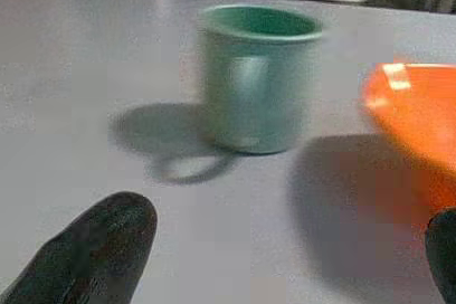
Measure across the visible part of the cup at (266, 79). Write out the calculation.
True span: about 7.0 cm
Edges: (202, 76), (307, 82)
Span in the image = sqrt((307 - 202)^2 + (82 - 76)^2) = 105 px
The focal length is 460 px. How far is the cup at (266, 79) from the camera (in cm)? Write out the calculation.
Distance = focal length * true span / span in the image = 460 * 7.0 / 105 = 30.7 cm
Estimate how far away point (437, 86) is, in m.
0.323
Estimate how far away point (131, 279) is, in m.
0.088
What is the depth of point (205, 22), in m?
0.290
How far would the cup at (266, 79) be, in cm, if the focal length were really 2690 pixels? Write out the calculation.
Distance = focal length * true span / span in the image = 2690 * 7.0 / 105 = 179.3 cm
